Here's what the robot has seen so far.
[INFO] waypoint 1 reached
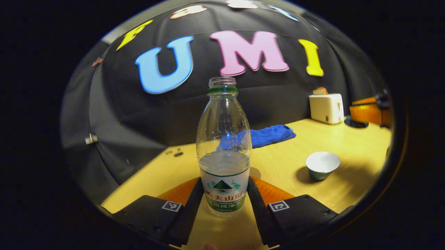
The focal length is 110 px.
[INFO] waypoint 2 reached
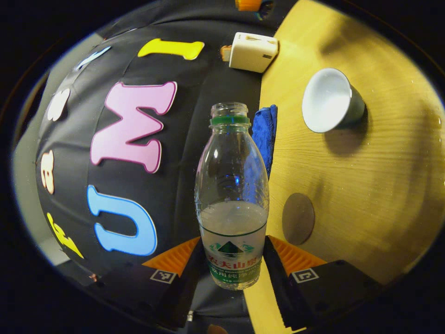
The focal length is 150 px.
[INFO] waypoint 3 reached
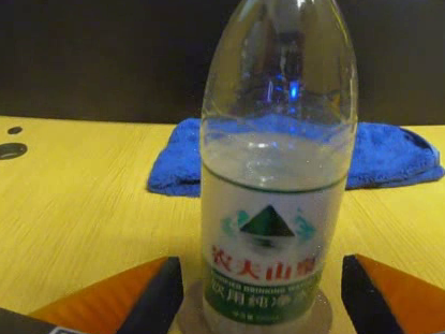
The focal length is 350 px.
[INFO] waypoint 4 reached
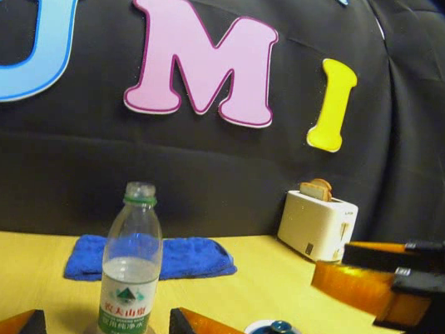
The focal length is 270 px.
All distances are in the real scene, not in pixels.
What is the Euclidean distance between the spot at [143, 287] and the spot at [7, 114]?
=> 455 mm
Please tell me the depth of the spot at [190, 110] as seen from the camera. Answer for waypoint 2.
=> 489 mm
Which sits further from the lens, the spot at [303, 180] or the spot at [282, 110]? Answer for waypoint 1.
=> the spot at [282, 110]
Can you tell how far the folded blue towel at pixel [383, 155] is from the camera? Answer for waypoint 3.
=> 390 mm
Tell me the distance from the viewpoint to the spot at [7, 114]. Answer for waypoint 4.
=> 394 mm
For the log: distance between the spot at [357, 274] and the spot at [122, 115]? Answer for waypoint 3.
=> 432 mm
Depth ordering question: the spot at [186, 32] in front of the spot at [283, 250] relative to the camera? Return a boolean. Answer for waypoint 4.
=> true
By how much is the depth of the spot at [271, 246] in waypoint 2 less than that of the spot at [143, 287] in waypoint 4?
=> 120 mm
